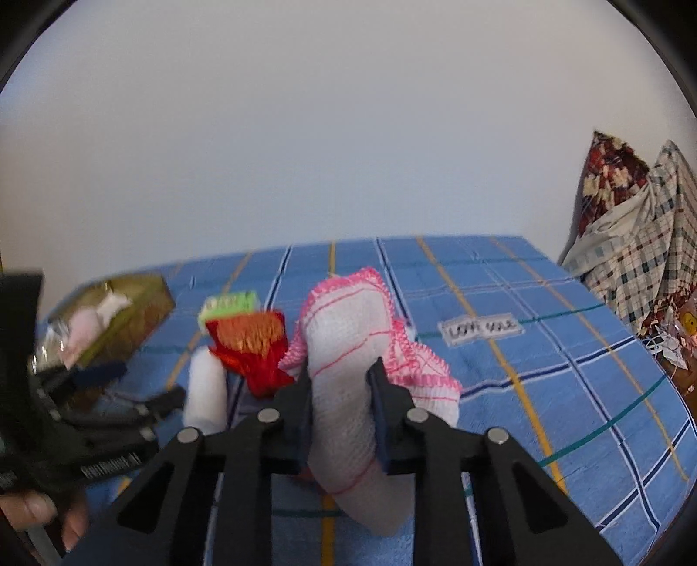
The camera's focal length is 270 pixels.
is pixel column 157, row 408 nearer to camera compared to pixel column 279, row 173
Format: JSON
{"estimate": true}

How far into the scene is pixel column 298, row 357, counting from the camera? (in centimeters) Format: JSON
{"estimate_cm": 11.3}

Quick one: pixel column 149, row 417 or pixel column 204, row 448, which is farther out from the camera? Format: JSON
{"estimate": "pixel column 149, row 417"}

